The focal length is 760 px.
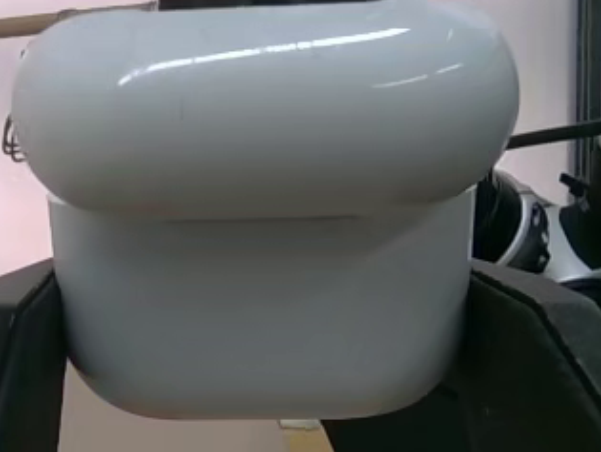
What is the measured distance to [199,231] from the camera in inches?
3.36

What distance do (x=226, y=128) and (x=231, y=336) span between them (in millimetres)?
29

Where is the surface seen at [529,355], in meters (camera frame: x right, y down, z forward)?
(0.023, 0.013, 0.080)

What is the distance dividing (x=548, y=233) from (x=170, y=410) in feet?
0.930

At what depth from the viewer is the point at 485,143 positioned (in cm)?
7.8

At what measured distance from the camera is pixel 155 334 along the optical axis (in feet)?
0.292

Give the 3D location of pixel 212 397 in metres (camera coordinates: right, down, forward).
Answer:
(-0.011, 0.021, 0.092)

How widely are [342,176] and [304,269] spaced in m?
0.016

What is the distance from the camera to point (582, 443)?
0.228 ft

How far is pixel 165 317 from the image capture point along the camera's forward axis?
0.290ft

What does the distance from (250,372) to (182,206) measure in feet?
0.080

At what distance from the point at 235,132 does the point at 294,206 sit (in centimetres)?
1.1

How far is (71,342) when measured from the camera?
0.093 m

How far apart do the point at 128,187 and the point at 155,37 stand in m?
0.016

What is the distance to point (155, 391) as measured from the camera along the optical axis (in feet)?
0.300

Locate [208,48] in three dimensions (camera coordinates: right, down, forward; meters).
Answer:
(-0.009, -0.018, 0.074)

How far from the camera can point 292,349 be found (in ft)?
0.298

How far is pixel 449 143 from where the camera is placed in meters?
0.076
